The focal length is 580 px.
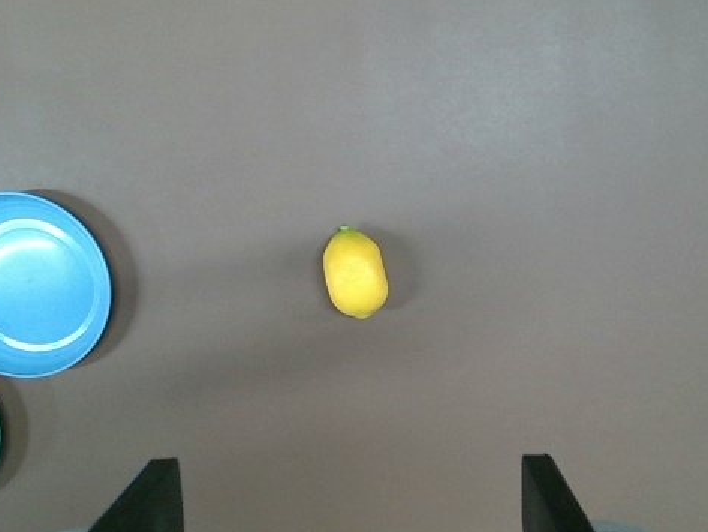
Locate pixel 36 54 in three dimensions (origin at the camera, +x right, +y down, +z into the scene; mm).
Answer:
(-323, -216, 603)

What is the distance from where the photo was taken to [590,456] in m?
0.61

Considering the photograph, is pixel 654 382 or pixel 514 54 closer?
pixel 514 54

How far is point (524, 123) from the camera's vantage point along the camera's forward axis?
0.56m

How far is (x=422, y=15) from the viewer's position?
0.56m

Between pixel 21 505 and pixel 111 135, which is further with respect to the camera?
pixel 21 505

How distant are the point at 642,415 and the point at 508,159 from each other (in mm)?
309

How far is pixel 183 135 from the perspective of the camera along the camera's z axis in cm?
60.2

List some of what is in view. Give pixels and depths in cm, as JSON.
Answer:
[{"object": "lemon", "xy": [358, 274], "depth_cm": 53.7}]

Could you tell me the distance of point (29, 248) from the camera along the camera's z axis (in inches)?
24.60

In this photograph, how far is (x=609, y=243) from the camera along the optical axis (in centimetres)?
57.5

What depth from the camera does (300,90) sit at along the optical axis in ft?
1.91

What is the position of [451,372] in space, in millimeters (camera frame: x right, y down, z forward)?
(104, 113, 614)

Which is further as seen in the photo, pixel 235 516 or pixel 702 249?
pixel 235 516

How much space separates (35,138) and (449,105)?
0.43 m

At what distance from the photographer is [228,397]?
644mm

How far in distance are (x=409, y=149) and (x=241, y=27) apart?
0.21 metres

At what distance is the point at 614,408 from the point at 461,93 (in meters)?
0.37
